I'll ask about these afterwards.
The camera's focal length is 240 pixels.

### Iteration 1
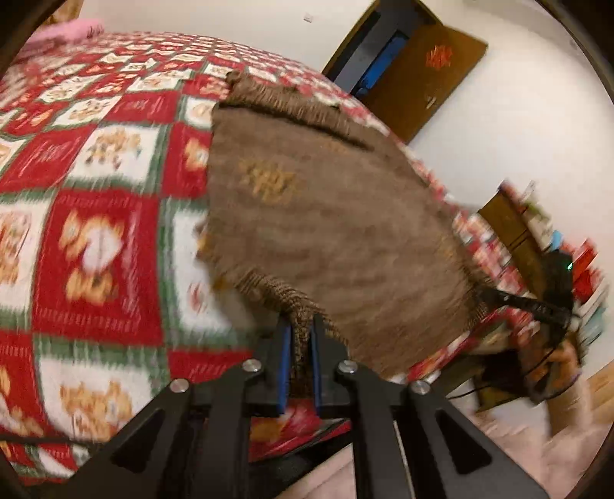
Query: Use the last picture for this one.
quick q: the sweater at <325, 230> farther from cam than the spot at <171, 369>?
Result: Yes

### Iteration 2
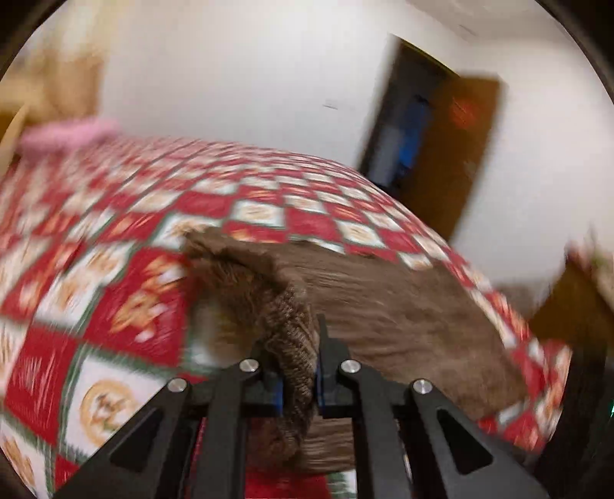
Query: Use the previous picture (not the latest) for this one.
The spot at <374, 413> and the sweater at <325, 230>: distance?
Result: 14.2 cm
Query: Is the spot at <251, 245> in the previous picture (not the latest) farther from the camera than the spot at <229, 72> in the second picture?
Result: No
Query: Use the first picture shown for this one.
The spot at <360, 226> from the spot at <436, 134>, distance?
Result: 230.3 cm
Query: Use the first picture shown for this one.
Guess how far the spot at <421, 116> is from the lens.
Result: 175.3 cm
